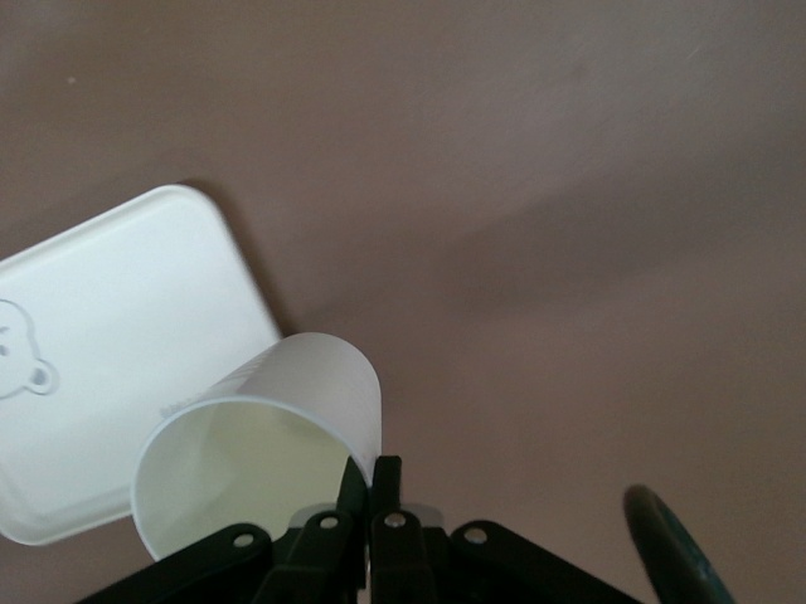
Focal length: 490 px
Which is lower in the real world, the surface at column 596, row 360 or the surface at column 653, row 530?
the surface at column 596, row 360
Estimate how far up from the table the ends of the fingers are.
19.2 centimeters
